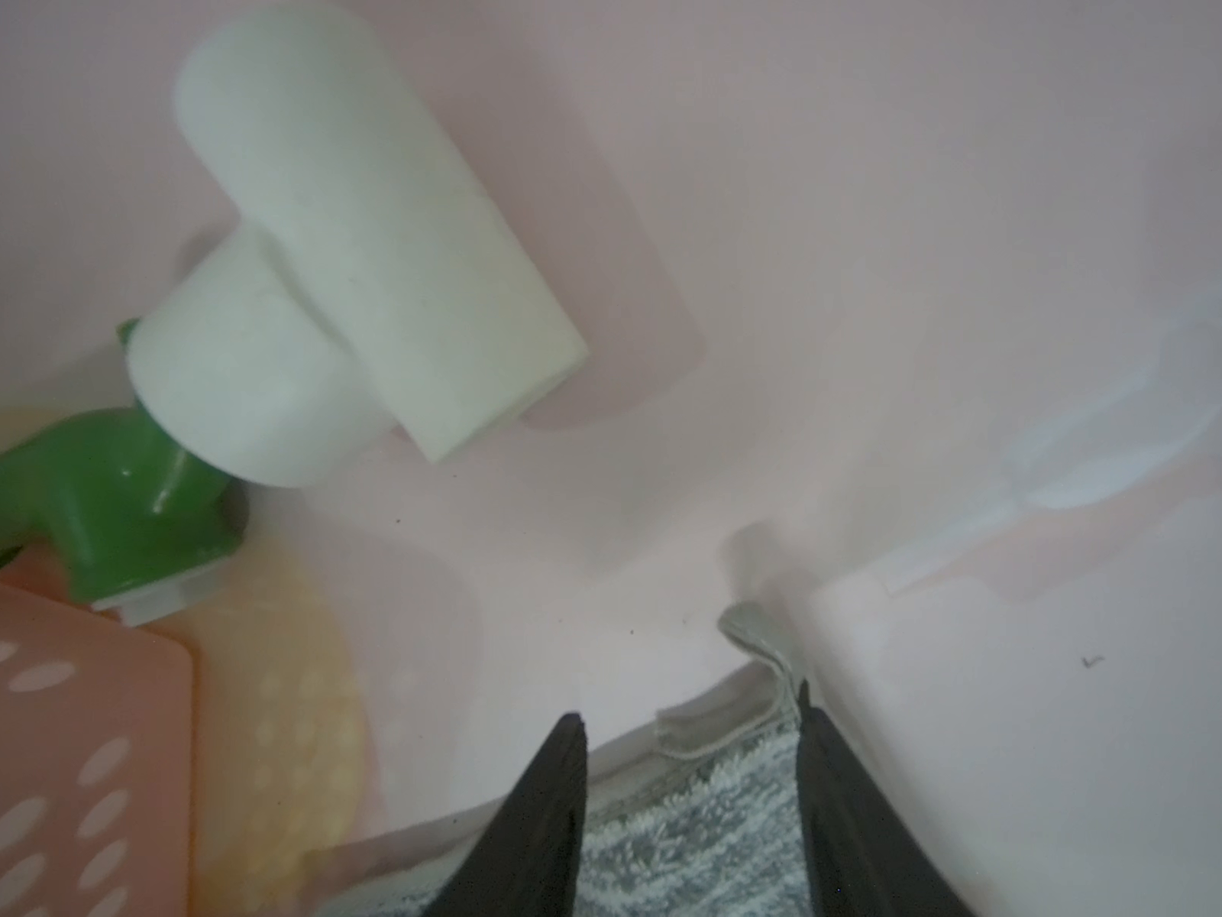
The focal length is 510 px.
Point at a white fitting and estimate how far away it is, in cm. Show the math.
Position in the image: (370, 310)
Edges: (131, 381), (462, 158)
Span in pixels = √((462 - 131)² + (381 - 158)²) = 399 px
Actual span ≈ 6.3 cm
Distance from the camera = focal length × actual span / span in pixels = 510 × 6.3 / 399 = 8.1 cm
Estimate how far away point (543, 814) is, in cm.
7.0
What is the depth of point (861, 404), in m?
0.110
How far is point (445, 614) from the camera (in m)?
0.131
